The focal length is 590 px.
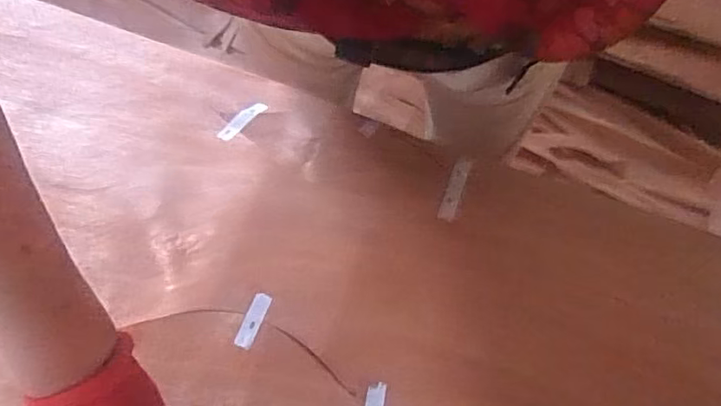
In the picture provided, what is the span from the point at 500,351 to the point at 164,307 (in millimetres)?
262

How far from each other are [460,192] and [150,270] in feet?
0.880

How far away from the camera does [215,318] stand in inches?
17.94

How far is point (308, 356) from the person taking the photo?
451 mm

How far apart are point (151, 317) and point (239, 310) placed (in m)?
0.067

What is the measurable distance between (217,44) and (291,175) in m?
1.109

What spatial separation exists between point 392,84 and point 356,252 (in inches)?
39.12

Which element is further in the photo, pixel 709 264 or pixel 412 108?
pixel 412 108

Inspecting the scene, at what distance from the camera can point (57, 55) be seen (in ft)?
1.858

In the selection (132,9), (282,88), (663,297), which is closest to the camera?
(663,297)

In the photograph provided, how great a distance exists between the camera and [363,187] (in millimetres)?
513

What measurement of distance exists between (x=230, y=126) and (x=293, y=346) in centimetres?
20.6

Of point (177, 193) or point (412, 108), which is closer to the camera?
point (177, 193)

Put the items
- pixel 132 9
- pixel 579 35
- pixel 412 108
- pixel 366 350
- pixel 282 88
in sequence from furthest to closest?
1. pixel 132 9
2. pixel 412 108
3. pixel 282 88
4. pixel 366 350
5. pixel 579 35

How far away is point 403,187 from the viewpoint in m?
0.516

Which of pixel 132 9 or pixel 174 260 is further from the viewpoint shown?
pixel 132 9

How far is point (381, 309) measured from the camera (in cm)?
46.7

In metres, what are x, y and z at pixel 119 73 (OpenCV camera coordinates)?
(-0.230, -0.123, 0.564)

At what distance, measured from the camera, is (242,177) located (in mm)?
511

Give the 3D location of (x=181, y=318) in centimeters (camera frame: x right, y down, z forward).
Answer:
(-13.7, 8.9, 45.5)

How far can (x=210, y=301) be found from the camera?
46.1cm

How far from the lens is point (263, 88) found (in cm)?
56.3

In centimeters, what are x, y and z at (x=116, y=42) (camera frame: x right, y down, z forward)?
(-24.0, -15.7, 58.3)
